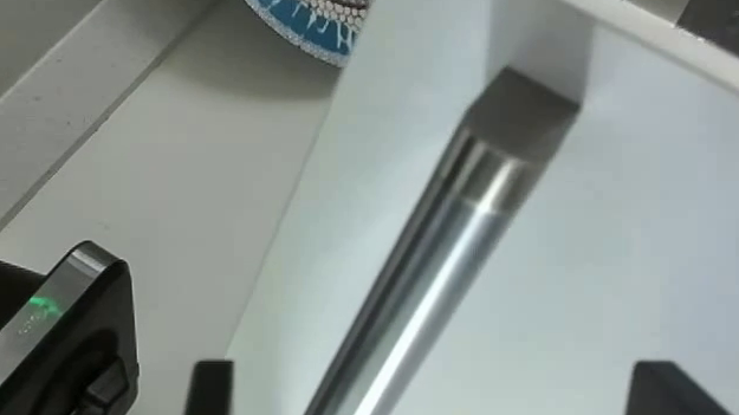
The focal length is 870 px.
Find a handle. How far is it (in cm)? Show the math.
Location: (403, 315)
Endpoints: (378, 279), (445, 321)
Apparent size = √((445 − 378)² + (321 − 279)²) = 79 px
Physical size ≈ 1.4 cm
Depth = focal length × physical size / apparent size = 870 × 1.4 / 79 = 15.4 cm
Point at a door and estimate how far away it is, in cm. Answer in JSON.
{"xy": [689, 328], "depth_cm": 16.3}
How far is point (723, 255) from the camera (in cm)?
15.4
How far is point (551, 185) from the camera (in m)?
0.162
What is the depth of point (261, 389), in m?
0.222
